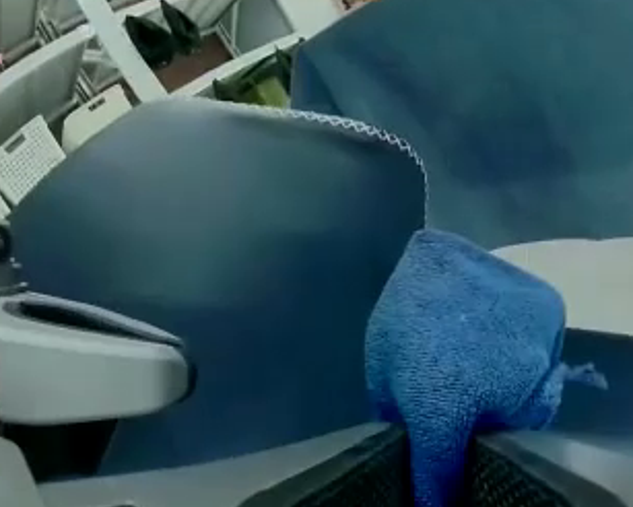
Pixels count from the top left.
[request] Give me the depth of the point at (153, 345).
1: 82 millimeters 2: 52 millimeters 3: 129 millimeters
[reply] 3
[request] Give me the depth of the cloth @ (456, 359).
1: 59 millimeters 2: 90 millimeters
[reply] 2
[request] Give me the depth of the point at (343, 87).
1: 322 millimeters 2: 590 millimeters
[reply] 1
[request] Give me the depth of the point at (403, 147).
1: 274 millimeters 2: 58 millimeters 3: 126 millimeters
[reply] 1
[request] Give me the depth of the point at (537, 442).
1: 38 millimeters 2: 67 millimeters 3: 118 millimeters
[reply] 2
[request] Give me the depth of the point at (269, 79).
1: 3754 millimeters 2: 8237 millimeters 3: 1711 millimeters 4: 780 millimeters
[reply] 3
